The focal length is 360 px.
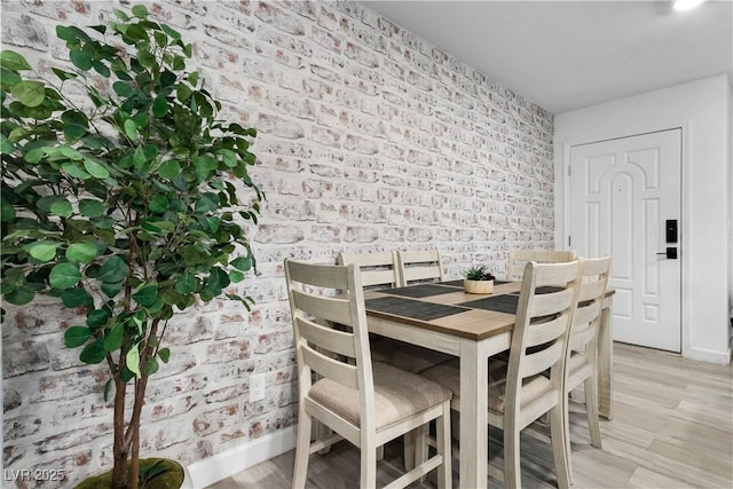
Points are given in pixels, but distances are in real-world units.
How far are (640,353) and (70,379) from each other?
437 cm

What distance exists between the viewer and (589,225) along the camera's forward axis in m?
4.07

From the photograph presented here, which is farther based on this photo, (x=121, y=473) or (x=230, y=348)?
(x=230, y=348)

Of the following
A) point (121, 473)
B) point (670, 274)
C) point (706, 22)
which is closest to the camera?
point (121, 473)

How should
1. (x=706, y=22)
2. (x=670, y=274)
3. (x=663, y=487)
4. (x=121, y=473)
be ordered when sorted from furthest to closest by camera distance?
(x=670, y=274), (x=706, y=22), (x=663, y=487), (x=121, y=473)

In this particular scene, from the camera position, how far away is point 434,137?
9.27ft

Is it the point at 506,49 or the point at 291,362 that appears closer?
the point at 291,362

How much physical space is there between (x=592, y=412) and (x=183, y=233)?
83.0 inches

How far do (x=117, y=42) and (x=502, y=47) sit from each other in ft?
8.43

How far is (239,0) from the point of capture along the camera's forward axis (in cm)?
175

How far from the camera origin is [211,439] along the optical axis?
1.66 meters

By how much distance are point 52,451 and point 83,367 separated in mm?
290

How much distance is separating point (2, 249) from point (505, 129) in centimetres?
368

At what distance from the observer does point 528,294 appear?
1274 mm

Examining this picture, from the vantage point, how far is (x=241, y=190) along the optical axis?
176 cm

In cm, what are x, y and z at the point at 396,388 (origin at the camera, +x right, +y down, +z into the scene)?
(12, 57, 143)

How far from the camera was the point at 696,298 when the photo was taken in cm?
338

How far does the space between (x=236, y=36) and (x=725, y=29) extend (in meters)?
3.30

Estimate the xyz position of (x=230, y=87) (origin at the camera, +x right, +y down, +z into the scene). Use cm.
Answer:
(-64, -74, 172)

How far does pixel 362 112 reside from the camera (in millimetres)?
2309

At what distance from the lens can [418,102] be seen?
269 centimetres

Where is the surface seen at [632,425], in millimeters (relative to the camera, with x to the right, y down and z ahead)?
(1561, 1061, 2133)

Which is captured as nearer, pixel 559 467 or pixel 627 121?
pixel 559 467
